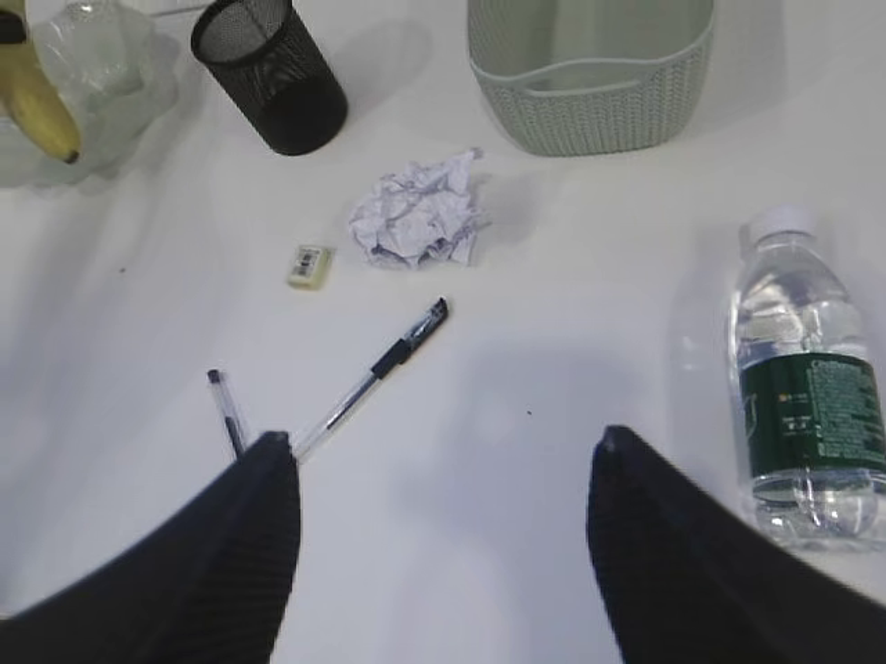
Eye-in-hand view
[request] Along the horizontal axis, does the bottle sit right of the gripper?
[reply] yes
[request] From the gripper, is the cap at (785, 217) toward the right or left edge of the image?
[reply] right
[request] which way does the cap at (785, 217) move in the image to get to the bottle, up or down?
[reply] down
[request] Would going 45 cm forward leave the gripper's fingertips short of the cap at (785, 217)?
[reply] no
